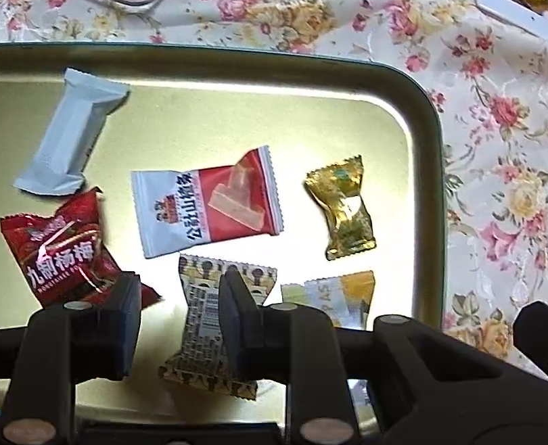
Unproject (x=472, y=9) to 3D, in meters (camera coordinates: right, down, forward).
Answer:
(0.140, -0.137, 0.302)

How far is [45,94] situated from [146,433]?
0.265 meters

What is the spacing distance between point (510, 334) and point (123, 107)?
26.8cm

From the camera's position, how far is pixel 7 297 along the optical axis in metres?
0.251

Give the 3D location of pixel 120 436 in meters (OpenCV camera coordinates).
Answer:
(-0.019, 0.029, 0.062)

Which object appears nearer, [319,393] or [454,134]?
[319,393]

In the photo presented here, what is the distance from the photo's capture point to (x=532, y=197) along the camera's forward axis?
0.294 m

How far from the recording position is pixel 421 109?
10.66 inches

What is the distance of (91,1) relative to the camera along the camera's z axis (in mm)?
274

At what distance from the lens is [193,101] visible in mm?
282

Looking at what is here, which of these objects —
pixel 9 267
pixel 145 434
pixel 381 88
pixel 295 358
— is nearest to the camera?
pixel 145 434

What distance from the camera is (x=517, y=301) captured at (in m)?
0.281

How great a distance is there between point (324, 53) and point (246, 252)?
13.0cm

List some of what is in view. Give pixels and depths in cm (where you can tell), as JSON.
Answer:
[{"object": "gold tray", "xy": [419, 104], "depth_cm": 27.0}, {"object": "patterned gold-black pack", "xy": [210, 334]}]

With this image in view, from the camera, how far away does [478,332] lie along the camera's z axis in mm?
276

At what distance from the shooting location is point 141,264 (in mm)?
263

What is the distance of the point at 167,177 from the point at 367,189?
111mm

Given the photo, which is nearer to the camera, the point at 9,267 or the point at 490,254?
the point at 9,267
